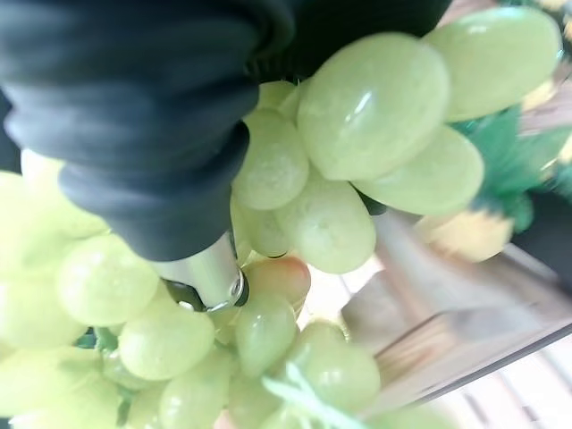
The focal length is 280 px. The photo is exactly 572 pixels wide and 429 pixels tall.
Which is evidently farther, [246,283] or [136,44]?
[246,283]

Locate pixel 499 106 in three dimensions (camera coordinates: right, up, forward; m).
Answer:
(0.051, 0.027, 0.064)

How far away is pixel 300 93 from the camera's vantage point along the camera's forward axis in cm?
7.0

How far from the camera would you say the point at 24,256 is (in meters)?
0.075

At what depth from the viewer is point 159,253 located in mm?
64

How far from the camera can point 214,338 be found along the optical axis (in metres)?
0.091

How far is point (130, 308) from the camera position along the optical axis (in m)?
0.077

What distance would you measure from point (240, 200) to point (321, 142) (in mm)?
25

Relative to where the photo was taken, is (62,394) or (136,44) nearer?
(136,44)

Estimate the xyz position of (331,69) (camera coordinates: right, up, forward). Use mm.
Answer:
(12, 33, 59)

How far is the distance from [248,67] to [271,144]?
0.018 metres

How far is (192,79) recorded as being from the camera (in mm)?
43

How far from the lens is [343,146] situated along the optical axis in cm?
6.2

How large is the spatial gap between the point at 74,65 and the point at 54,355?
0.288ft

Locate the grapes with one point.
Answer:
(366, 116)

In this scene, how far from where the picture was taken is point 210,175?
54 mm
